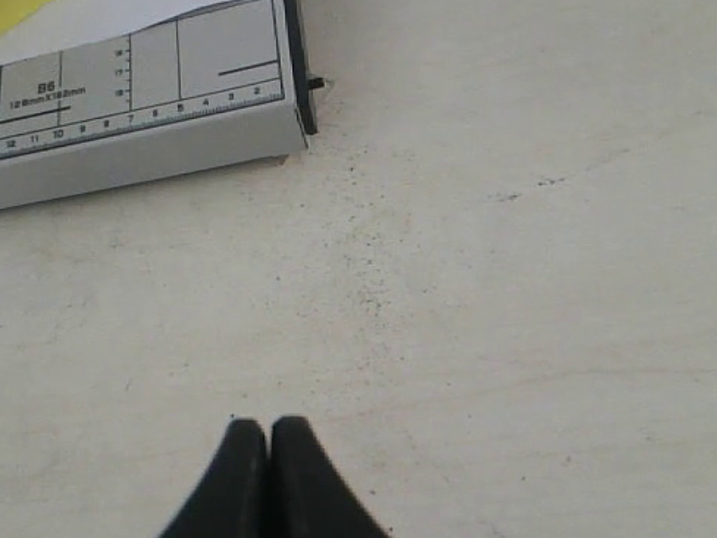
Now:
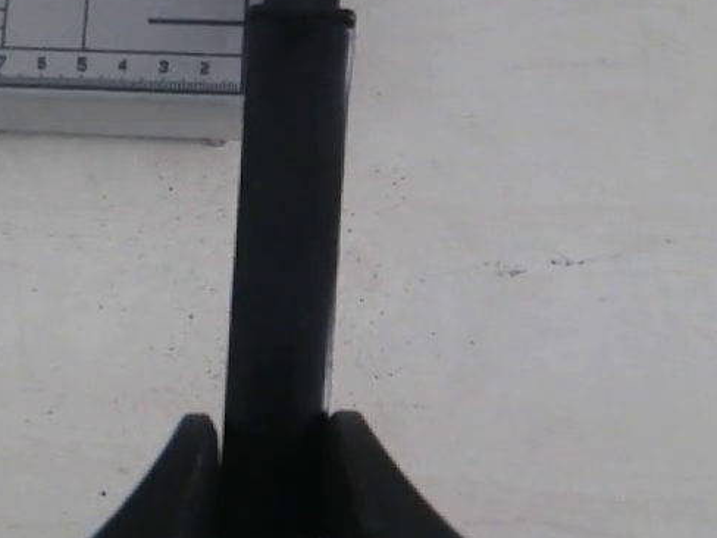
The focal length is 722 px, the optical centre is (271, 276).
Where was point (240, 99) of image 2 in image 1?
[283, 102]
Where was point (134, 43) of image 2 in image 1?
[211, 89]
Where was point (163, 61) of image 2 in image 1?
[230, 93]
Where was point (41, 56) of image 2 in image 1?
[155, 109]
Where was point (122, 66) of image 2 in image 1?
[205, 103]
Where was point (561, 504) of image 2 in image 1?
[595, 355]
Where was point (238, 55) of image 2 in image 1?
[277, 78]
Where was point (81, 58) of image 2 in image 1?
[179, 104]
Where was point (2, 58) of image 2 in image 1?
[131, 116]
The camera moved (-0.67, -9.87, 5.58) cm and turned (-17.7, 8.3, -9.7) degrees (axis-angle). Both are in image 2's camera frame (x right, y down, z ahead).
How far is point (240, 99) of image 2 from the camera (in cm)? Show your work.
In image 1: (283, 102)
Lens distortion: small
Corrected for the turn = (283, 102) rotated by (17.7, -8.3, 9.7) degrees = (226, -167)
Parallax in y = -167 − 99 = -266 px
Pixels from centre = -167 − 276 = -443 px
Depth = (focal length × move down − pixels from centre × move ahead) / parallax = (722 × (-9.87) − (-443) × 5.58) / (-266) = (-7126.14 − (-2471.94)) / (-266) = -4654.2 / (-266) = 17.5 cm
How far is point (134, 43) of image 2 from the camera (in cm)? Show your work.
In image 1: (211, 89)
Lens distortion: small
Corrected for the turn = (211, 89) rotated by (17.7, -8.3, 9.7) degrees = (146, -205)
Parallax in y = -205 − 43 = -248 px
Pixels from centre = -205 − 276 = -481 px
Depth = (focal length × move down − pixels from centre × move ahead) / parallax = (722 × (-9.87) − (-481) × 5.58) / (-248) = (-7126.14 − (-2683.98)) / (-248) = -4442.16 / (-248) = 17.9 cm
